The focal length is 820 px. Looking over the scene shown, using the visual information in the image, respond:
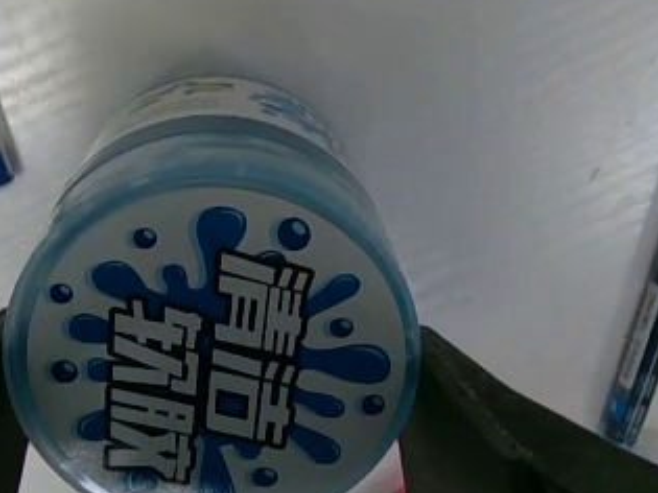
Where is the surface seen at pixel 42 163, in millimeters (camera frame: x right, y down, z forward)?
(-69, -20, 192)

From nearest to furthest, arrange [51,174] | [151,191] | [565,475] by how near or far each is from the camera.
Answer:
1. [565,475]
2. [151,191]
3. [51,174]

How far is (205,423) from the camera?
123 millimetres

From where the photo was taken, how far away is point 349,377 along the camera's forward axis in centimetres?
12.3

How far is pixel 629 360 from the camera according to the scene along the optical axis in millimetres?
229

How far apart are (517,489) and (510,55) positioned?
0.14m

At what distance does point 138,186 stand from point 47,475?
0.472 ft

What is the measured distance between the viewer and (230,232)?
0.372 ft

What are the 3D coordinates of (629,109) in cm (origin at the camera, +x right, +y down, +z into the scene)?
(7.3, -3.3, 20.7)

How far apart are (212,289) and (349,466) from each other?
3.7cm

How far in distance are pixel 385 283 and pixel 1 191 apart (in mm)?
116

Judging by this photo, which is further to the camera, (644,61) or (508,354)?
(508,354)

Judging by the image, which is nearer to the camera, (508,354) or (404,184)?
(404,184)

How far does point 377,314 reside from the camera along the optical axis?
120 millimetres

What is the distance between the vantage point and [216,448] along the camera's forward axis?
0.409 feet

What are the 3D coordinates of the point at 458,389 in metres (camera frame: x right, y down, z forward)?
(0.017, 0.019, 0.109)

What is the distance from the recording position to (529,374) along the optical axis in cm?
23.1

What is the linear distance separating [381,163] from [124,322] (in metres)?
0.10

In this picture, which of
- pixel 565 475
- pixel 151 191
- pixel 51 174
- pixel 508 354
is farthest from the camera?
pixel 508 354

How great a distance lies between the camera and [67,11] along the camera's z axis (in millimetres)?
180

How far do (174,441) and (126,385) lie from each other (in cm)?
1.2

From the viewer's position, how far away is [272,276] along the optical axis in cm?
11.6

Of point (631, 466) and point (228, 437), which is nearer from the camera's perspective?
point (631, 466)
